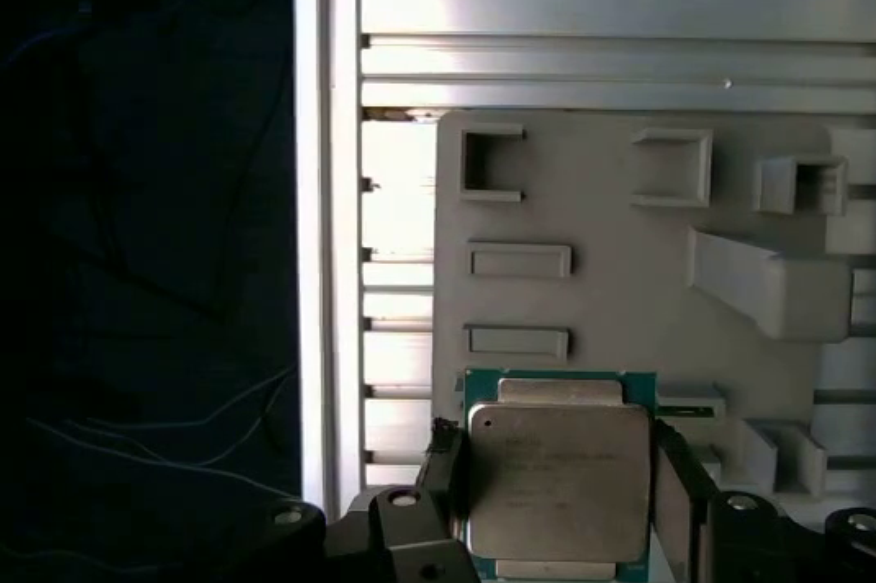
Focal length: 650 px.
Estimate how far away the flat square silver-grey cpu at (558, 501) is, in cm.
15.7
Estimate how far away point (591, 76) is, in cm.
36.0
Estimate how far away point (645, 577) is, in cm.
15.4
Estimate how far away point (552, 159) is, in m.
0.357
